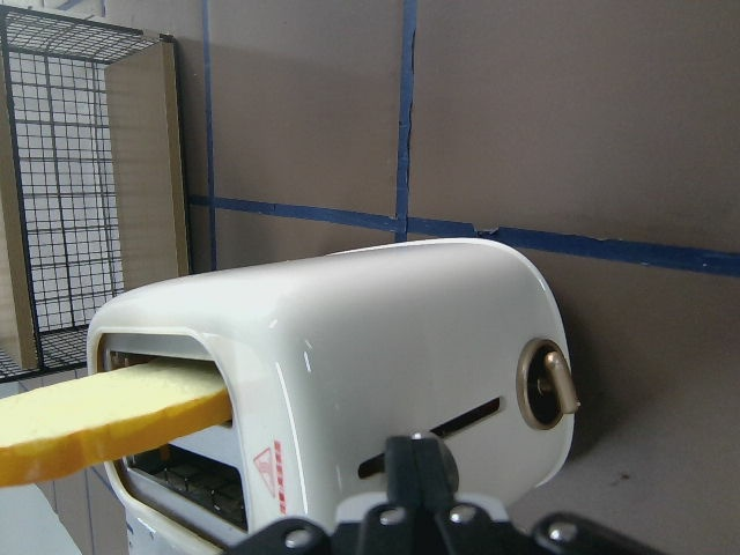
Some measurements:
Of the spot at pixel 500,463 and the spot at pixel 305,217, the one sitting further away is the spot at pixel 305,217.
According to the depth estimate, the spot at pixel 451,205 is 31.2 centimeters from the camera.
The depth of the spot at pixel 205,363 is 24.3 centimeters.
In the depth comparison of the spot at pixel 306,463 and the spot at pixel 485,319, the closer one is the spot at pixel 306,463.
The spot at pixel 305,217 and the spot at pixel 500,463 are 25.2 centimeters apart.
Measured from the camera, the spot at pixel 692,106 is 21.9 centimeters away.
